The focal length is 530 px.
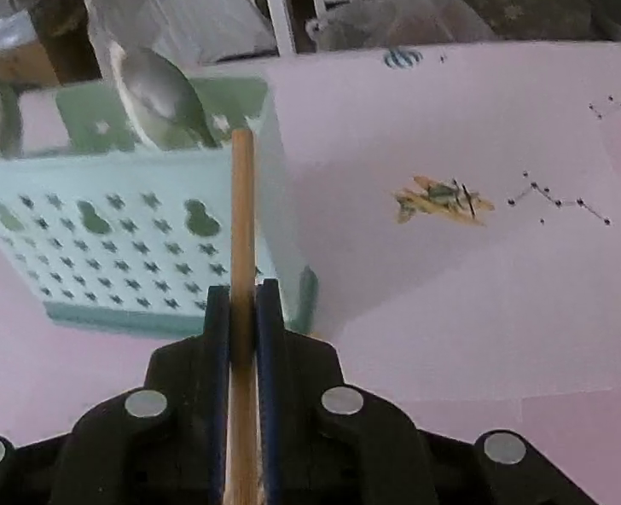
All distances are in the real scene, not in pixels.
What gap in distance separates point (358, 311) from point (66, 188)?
178 millimetres

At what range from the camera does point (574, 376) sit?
258 millimetres

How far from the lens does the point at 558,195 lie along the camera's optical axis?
343 mm

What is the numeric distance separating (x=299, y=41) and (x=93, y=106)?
4.591ft

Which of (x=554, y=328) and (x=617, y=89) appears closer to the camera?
(x=554, y=328)

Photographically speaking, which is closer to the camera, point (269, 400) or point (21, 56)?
point (269, 400)

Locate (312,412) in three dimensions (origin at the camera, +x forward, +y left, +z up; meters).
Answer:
(0.083, -0.001, -0.026)

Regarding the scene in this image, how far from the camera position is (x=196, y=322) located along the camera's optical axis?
0.300 meters

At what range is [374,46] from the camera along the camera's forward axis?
1.220 m

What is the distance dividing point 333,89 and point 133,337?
0.953 ft

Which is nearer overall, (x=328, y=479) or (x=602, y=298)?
(x=328, y=479)

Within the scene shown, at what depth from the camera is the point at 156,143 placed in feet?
0.678

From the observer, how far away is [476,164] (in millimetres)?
378

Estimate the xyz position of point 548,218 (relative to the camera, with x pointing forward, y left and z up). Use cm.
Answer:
(33.3, -16.3, 1.8)

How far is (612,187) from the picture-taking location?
338mm

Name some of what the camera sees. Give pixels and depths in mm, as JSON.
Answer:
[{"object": "shiny spoon", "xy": [159, 101], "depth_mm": 215}]

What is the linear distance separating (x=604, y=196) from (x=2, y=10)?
1.523m

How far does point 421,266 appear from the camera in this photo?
1.070 ft
